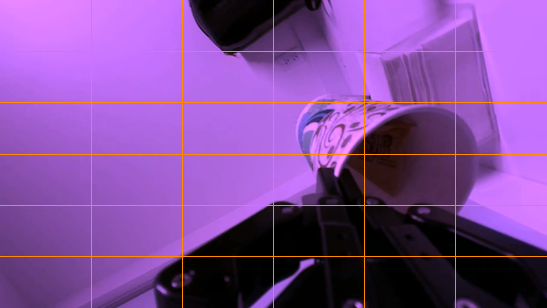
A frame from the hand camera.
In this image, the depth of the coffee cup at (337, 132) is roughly 179 millimetres.
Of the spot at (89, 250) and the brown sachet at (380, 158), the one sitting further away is the spot at (89, 250).
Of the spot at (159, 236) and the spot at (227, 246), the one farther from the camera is the spot at (159, 236).
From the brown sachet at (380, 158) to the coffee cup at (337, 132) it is 66 millimetres.
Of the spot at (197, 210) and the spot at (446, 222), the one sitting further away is the spot at (197, 210).
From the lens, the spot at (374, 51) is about 549 millimetres away.
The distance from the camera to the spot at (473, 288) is 74 millimetres.
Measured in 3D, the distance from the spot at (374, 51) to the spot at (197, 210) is 1065 millimetres.
